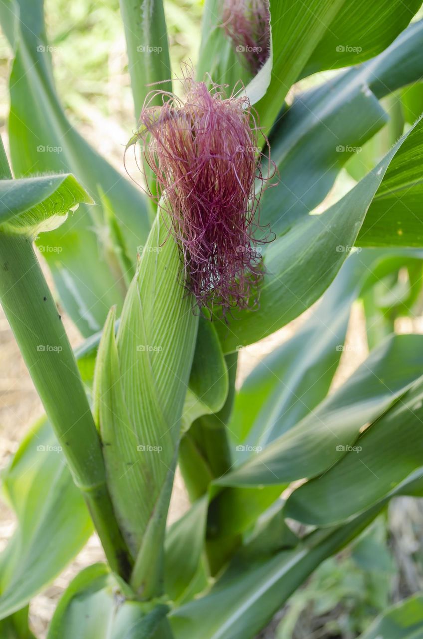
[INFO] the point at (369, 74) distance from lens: 52.1 cm
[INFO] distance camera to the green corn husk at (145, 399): 42.9 cm
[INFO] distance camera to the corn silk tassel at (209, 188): 40.6 cm
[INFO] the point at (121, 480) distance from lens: 44.8 cm
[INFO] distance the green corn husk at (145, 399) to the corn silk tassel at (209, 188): 11.9 cm
